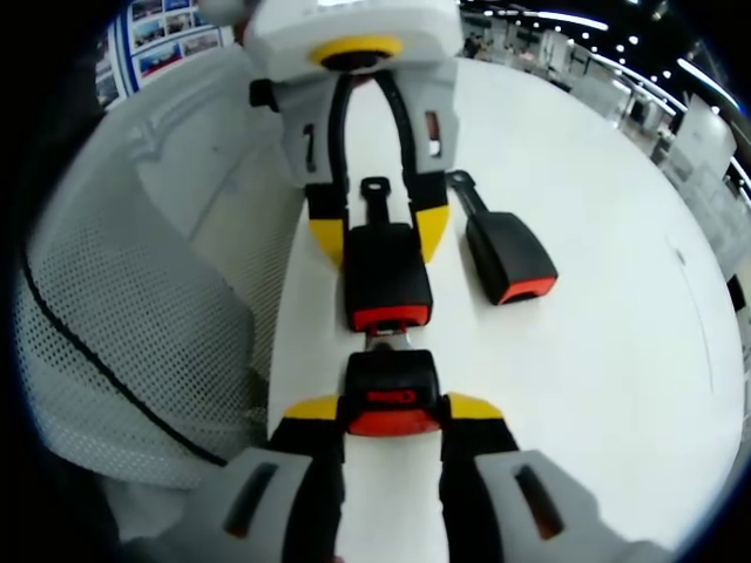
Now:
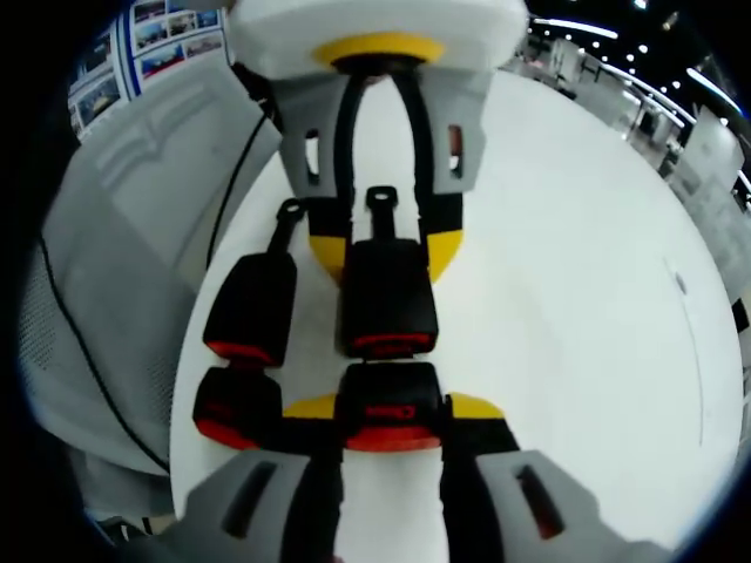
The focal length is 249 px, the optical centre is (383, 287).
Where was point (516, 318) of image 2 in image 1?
[577, 275]
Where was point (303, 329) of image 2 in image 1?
hidden
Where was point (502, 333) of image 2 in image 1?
[572, 285]
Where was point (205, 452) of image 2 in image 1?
hidden
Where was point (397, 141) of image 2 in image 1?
hidden
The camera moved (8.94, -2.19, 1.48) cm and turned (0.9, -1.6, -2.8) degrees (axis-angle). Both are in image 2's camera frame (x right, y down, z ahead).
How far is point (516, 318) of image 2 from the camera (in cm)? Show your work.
Match in image 1: (577, 275)
Lens distortion: too large to triangulate
Depth by eye ~ 15.9 cm
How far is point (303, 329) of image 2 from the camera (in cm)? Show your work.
Match in image 1: hidden, so can't triangulate
Depth by eye ~ 15.8 cm
